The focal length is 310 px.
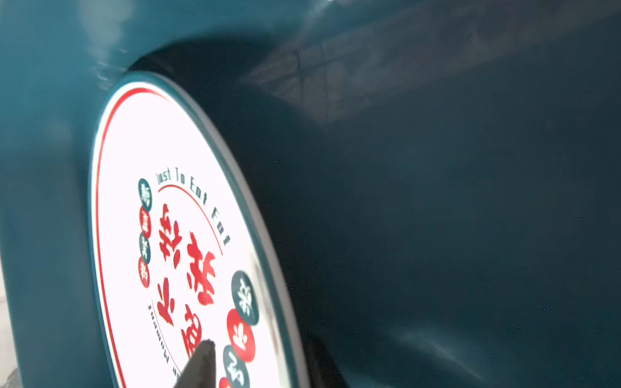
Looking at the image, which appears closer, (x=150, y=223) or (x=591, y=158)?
(x=591, y=158)

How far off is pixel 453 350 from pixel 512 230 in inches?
1.28

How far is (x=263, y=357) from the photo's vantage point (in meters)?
0.11

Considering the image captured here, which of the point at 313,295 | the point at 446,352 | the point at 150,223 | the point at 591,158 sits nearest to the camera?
the point at 591,158

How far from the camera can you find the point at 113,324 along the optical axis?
195mm

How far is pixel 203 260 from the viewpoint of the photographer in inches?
5.33

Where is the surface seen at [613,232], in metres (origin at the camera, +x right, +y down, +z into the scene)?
(0.053, 0.006, 0.066)

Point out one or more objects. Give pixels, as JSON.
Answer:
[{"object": "plastic bin", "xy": [450, 201]}]

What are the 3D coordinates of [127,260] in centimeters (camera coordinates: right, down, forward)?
(-12.2, 4.1, 19.0)

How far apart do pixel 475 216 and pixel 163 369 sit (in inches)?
7.34

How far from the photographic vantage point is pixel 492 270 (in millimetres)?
78

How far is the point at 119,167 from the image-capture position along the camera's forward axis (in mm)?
169

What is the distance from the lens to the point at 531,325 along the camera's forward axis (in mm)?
76

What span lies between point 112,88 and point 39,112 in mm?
58

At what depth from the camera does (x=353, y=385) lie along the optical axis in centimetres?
10.7

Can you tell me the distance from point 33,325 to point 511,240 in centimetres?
25.3

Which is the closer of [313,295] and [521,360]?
[521,360]

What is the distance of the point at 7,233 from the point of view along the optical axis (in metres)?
0.17
